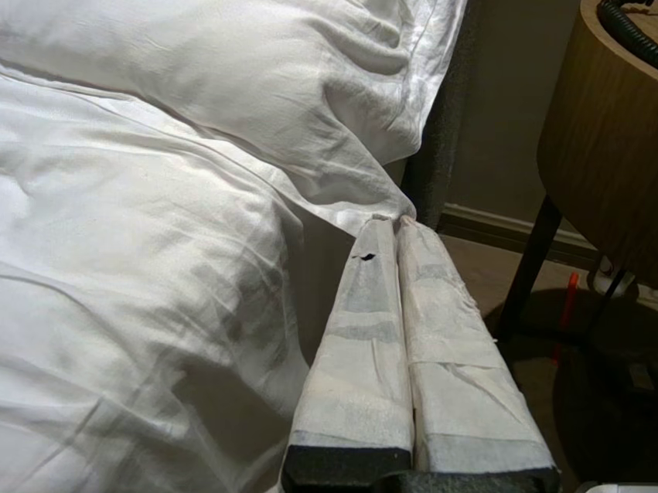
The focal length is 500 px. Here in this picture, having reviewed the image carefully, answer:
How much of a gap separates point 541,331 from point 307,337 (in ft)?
1.800

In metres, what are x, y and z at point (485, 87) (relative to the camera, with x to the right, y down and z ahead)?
(0.264, -0.268, 0.841)

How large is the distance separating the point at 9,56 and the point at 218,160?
0.658 feet

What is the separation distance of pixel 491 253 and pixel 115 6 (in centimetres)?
82.5

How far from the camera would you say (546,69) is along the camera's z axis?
77.8 centimetres

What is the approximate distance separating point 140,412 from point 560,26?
76.6 cm

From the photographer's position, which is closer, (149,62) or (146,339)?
(146,339)

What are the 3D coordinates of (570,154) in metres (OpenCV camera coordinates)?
(0.219, -0.083, 0.448)

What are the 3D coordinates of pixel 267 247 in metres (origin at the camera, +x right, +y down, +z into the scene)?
(-0.037, 0.001, 0.312)

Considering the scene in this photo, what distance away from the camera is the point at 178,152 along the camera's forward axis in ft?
1.068

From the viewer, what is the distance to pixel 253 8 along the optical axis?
1.108ft

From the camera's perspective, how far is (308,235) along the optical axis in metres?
0.351

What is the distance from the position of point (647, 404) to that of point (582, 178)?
50.6cm

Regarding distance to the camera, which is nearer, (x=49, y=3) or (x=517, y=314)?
(x=49, y=3)

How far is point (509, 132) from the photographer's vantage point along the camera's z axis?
0.879m

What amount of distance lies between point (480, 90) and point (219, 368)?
28.89 inches

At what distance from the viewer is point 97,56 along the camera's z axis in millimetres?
347

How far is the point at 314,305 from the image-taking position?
408 millimetres

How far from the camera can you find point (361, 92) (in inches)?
14.06

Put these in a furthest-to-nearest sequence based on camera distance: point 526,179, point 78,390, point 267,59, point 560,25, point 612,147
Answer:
point 526,179, point 560,25, point 612,147, point 267,59, point 78,390

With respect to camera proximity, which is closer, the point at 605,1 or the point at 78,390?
the point at 78,390

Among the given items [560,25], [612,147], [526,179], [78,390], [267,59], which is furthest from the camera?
[526,179]

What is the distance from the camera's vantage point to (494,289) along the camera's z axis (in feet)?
3.080
